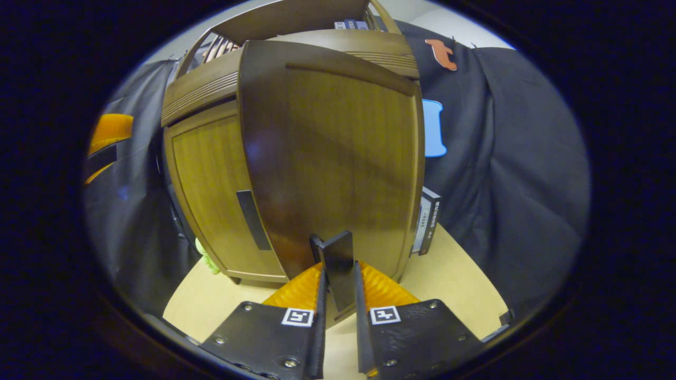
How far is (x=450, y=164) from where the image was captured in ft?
2.16

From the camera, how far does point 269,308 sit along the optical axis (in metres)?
0.06

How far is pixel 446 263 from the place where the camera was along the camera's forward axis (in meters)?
0.45

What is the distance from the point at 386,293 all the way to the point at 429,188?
0.74m

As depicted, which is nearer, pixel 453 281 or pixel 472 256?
pixel 453 281

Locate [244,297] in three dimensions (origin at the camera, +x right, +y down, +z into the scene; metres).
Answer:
(-0.274, 0.340, 0.345)

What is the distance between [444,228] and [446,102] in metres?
0.74

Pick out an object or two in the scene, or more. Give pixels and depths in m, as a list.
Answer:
- pale worktop (453, 285): 0.347 m

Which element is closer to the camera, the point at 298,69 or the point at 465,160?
the point at 298,69

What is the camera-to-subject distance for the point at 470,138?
1.971 feet

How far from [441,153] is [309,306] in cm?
79.6

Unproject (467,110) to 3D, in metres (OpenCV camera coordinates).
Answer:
(0.641, -0.473, 0.559)

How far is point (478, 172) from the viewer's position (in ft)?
2.15

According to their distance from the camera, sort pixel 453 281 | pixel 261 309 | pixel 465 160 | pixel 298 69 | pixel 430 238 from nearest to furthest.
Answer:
pixel 261 309
pixel 298 69
pixel 453 281
pixel 430 238
pixel 465 160

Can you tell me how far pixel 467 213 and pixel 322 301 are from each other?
983mm

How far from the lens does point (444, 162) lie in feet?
2.16

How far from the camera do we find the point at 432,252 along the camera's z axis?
523mm

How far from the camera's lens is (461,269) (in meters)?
0.40
